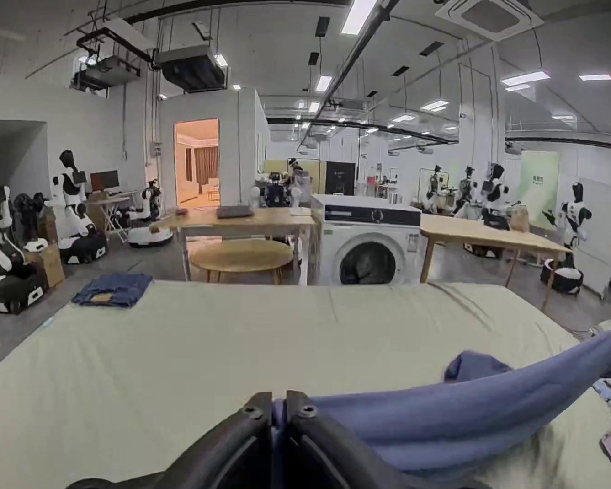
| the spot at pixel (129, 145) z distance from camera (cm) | 473 |
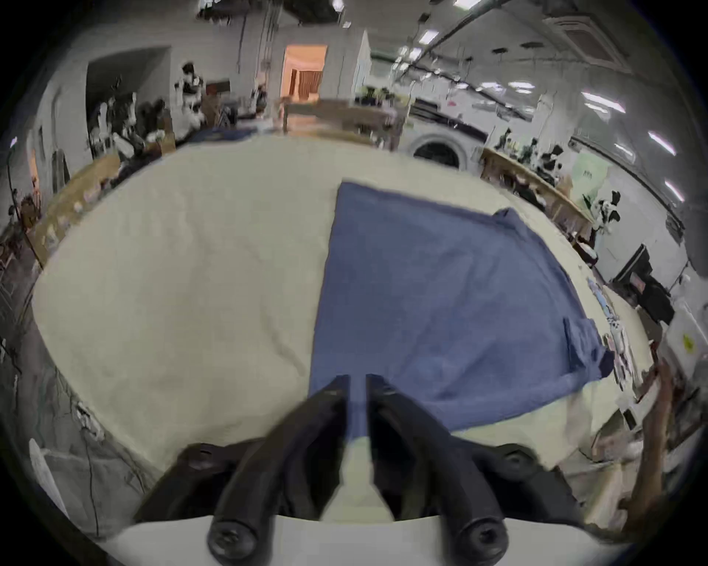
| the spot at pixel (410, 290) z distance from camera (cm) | 26 |
